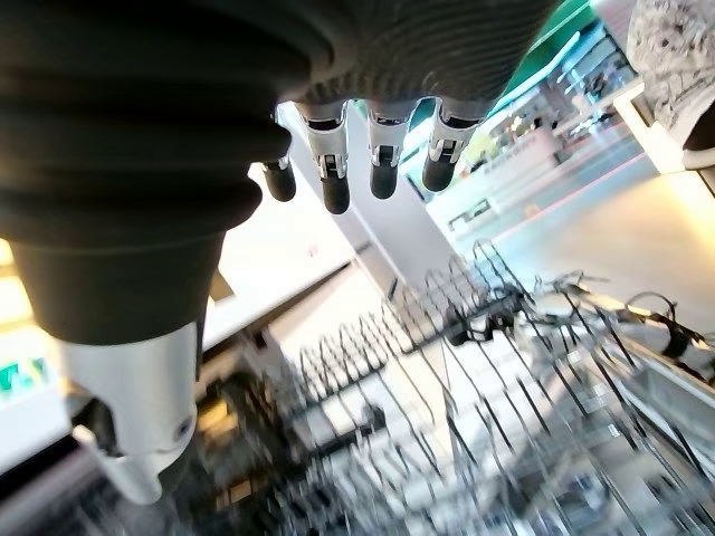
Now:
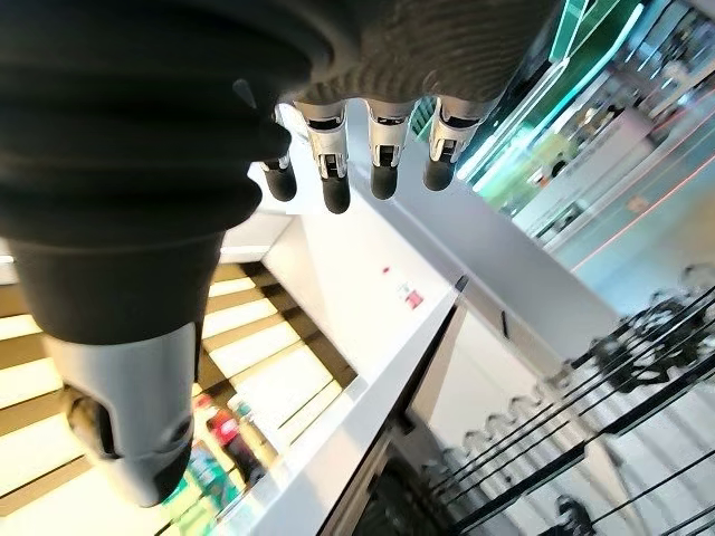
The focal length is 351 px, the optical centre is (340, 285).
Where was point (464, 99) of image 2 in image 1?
on the gripper
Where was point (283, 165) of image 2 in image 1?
on the gripper
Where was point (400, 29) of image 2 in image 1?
on the gripper
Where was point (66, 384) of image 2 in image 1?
on the gripper
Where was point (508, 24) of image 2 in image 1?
on the gripper
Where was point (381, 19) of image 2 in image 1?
on the gripper
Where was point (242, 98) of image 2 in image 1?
on the gripper
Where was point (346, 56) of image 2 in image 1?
on the gripper
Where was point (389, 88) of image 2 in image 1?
on the gripper
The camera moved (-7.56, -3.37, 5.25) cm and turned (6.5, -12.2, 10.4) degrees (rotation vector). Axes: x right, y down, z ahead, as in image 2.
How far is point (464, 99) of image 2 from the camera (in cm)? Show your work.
In image 1: it moves with the camera, so can't triangulate
Estimated depth ≈ 10.0 cm
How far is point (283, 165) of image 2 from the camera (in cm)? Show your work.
In image 1: it moves with the camera, so can't triangulate
Estimated depth ≈ 16.5 cm
